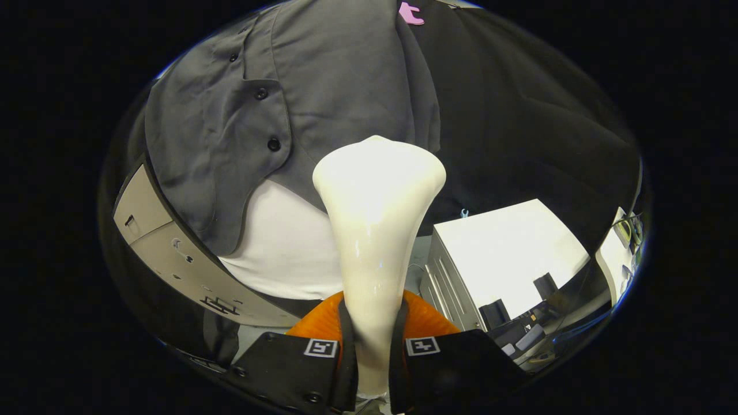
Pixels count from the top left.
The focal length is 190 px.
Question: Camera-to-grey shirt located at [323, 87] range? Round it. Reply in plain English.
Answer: Looks like 16 centimeters.

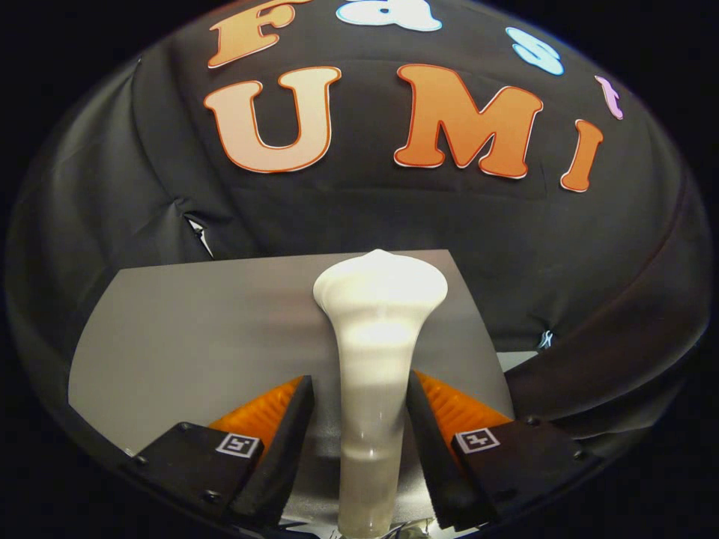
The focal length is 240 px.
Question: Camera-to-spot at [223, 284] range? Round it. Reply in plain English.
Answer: Looks like 20 centimeters.

